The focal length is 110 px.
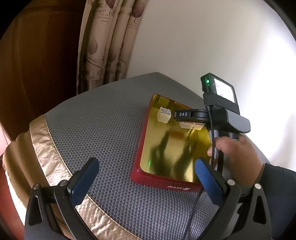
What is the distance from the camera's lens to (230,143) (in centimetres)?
13.4

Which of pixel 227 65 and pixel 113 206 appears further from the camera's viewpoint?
pixel 227 65

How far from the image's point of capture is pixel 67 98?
1.381 ft

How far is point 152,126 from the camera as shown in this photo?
0.996 feet

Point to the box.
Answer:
[191, 126]

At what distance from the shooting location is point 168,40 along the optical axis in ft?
1.742

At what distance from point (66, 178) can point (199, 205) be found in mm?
272

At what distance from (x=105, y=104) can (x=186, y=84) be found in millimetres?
508

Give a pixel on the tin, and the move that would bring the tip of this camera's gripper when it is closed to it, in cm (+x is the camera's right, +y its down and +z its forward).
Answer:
(166, 182), offset (3.2, 6.0, 3.9)

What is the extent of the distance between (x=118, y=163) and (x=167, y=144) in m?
0.129

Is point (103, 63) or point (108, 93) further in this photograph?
point (103, 63)

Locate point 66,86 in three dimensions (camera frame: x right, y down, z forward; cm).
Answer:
(-35.6, -16.9, 38.8)

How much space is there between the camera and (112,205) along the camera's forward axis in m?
0.144

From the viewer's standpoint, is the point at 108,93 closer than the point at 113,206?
No

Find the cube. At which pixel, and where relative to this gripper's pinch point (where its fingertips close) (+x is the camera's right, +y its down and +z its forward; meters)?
[164, 114], offset (0.046, -0.063, 0.178)

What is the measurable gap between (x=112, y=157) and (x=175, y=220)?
0.176 meters

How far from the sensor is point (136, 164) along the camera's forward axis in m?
0.166

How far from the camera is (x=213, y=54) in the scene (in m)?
0.448

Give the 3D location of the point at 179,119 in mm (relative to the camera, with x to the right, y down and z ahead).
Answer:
(70, -12, 239)

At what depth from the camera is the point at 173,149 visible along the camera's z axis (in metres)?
0.271
